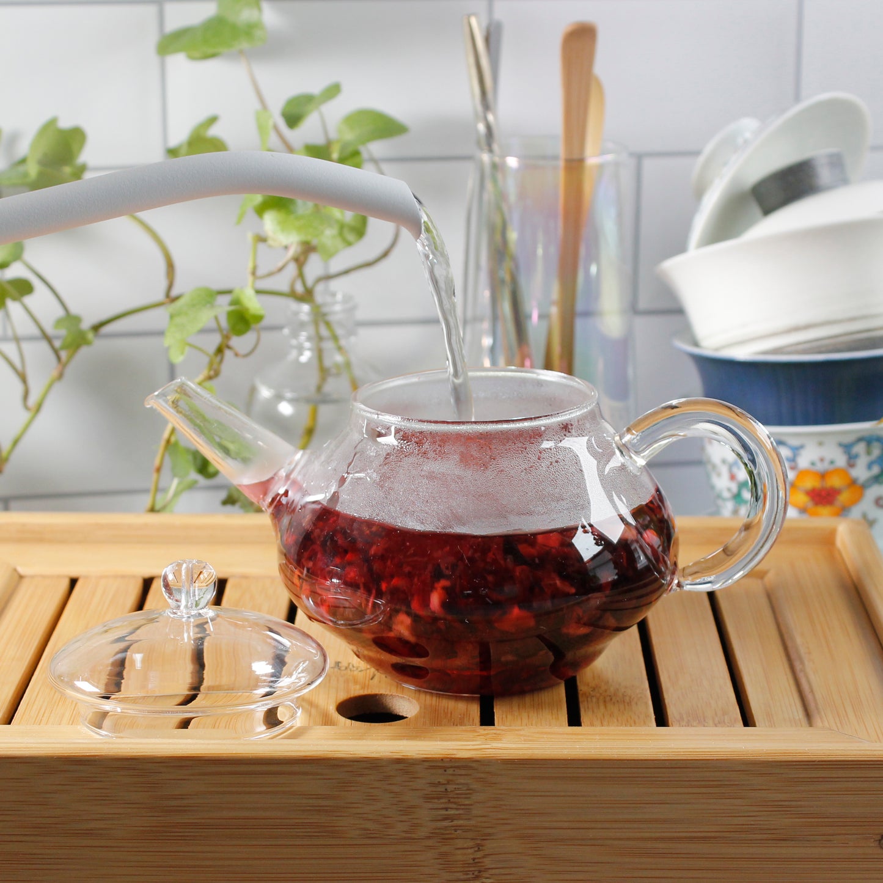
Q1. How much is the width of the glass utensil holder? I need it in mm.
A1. 65 millimeters.

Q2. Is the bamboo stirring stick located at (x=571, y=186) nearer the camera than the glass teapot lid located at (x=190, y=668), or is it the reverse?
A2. The glass teapot lid.

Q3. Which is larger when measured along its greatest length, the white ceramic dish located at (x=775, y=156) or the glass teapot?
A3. The glass teapot.

